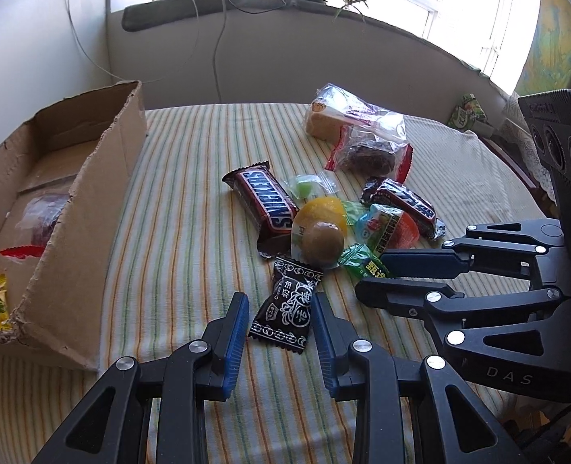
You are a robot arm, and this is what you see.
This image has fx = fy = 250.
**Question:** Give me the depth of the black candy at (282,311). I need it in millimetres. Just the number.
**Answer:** 119

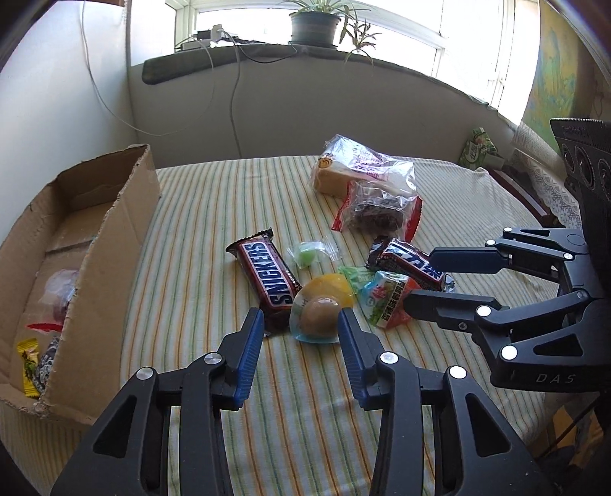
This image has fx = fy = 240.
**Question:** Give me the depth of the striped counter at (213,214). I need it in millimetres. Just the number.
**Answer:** 216

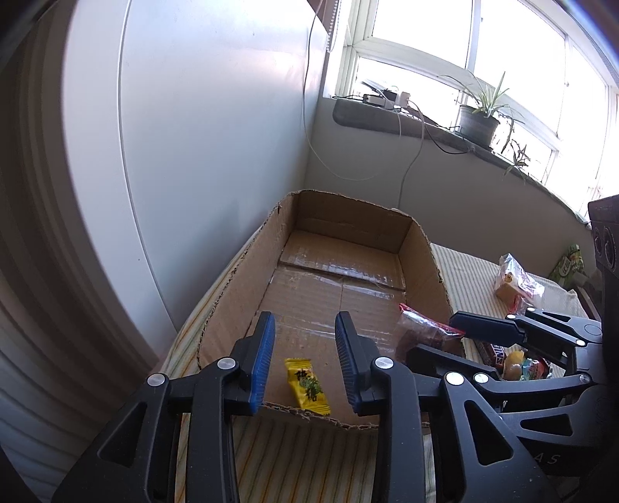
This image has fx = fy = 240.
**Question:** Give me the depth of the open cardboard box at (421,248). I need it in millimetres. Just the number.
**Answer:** 254

